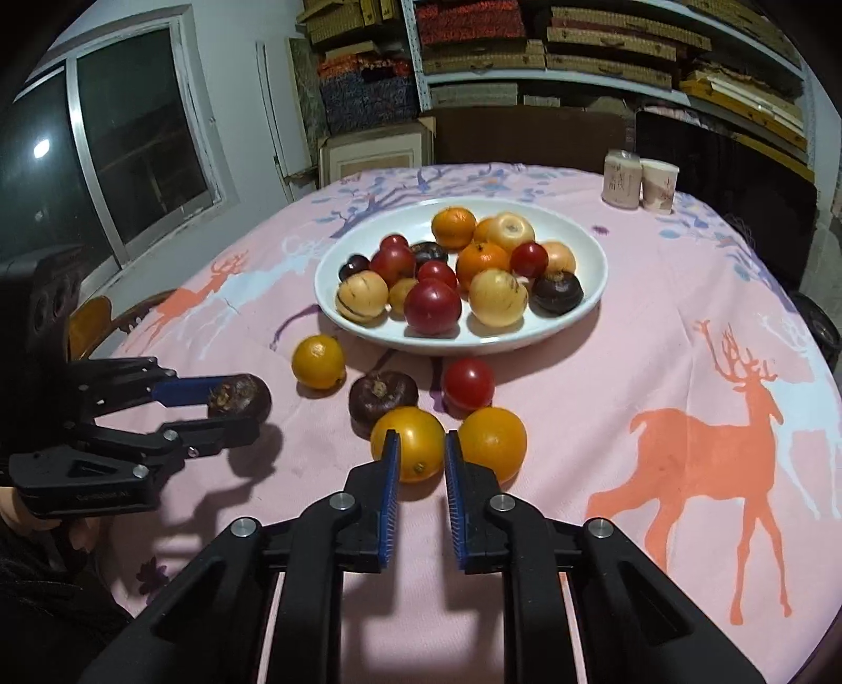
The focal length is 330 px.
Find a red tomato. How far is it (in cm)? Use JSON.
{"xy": [469, 378], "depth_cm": 17.7}
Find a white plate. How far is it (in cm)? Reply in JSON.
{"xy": [396, 219], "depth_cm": 35.0}
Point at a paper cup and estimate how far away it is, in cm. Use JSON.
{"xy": [659, 174], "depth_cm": 34.3}
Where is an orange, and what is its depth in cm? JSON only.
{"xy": [492, 435], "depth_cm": 13.9}
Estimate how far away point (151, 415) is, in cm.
21.3
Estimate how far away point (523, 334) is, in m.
0.179
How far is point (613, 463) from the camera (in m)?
0.140
